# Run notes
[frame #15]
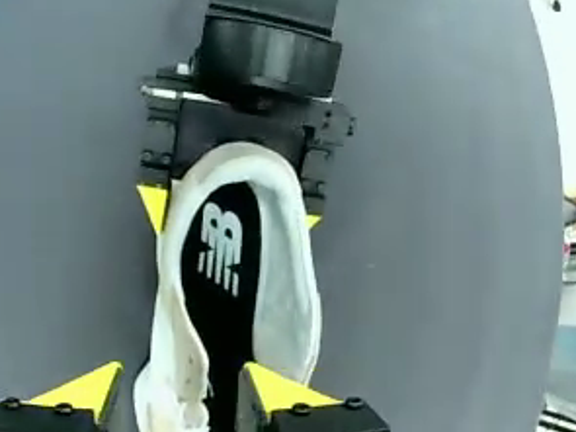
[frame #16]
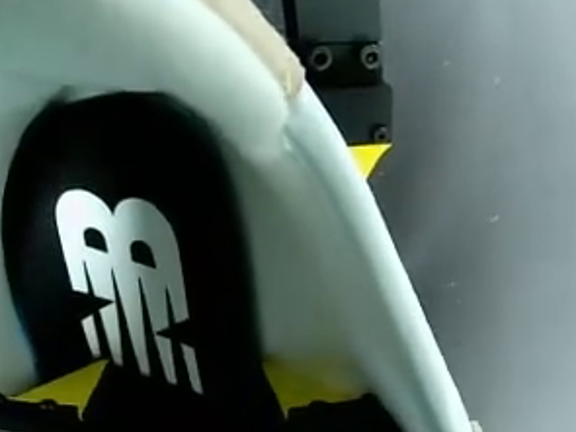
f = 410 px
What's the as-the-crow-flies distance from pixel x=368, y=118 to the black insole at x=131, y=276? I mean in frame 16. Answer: 6.5 cm
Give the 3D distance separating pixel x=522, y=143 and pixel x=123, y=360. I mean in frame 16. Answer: 17.3 cm
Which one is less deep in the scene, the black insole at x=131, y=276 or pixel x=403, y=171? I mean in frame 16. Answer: the black insole at x=131, y=276
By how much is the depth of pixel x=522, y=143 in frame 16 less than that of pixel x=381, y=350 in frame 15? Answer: 17.9 cm
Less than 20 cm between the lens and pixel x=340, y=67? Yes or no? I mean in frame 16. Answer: yes
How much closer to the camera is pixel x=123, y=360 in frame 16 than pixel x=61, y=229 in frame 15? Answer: 17.4 cm
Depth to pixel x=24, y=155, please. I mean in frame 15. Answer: 26.6 cm
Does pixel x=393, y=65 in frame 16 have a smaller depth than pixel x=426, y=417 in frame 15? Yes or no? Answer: yes
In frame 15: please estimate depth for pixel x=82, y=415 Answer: 7.5 cm
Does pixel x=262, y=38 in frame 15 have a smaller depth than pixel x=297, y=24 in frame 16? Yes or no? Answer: no
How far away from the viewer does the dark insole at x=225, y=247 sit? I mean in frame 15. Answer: 26.8 cm
